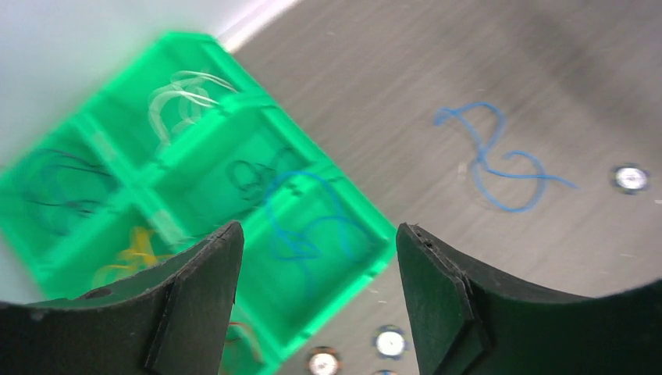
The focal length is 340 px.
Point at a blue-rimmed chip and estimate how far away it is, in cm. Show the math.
Position in the image: (631, 176)
Edge pixels: (610, 178), (648, 178)
Apparent span = 648 − 610 = 38 px
Actual span ≈ 4.5 cm
Depth = focal length × actual span / apparent span = 340 × 4.5 / 38 = 40.3 cm
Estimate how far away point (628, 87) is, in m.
0.435
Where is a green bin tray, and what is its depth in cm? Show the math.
Position in the image: (125, 185)
Edge pixels: (79, 110), (300, 346)
Apparent span = √((300 − 79)² + (346 − 110)²) = 323 px
Actual span ≈ 35.9 cm
Depth = focal length × actual span / apparent span = 340 × 35.9 / 323 = 37.8 cm
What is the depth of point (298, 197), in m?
0.354
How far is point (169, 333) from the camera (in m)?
0.077
